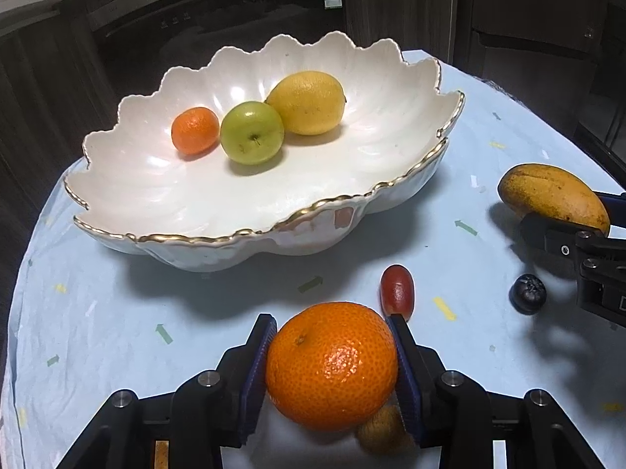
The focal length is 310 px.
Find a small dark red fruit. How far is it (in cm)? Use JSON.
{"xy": [397, 297], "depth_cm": 14.2}
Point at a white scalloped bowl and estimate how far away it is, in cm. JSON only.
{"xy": [205, 212], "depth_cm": 19.6}
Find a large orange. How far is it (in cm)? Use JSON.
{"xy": [332, 360], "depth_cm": 8.4}
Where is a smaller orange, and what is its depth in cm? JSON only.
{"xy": [197, 127], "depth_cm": 22.5}
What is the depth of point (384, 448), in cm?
9.5
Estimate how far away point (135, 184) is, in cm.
20.3
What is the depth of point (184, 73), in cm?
25.6
